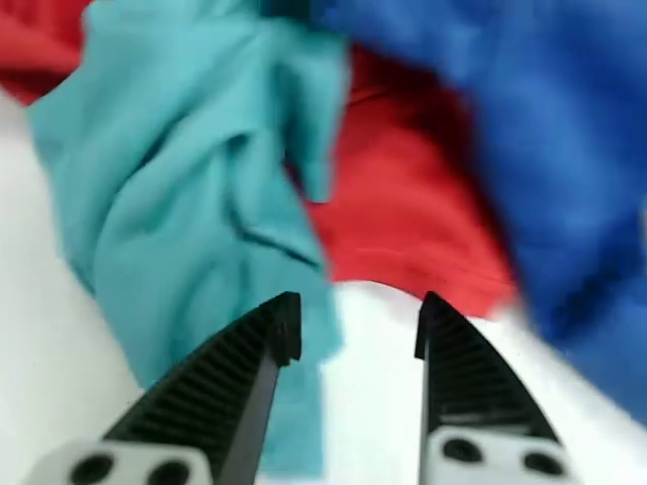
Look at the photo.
Question: Check: the spot at (319, 244) nearer than 10 centimetres to camera?
a: Yes b: No
Answer: b

Question: What distance separates the spot at (320, 69) from the camera?
a: 65 centimetres b: 34 centimetres c: 18 centimetres
Answer: c

Question: What is the distance between the camera and the spot at (536, 318)?
a: 19 centimetres b: 29 centimetres
Answer: a

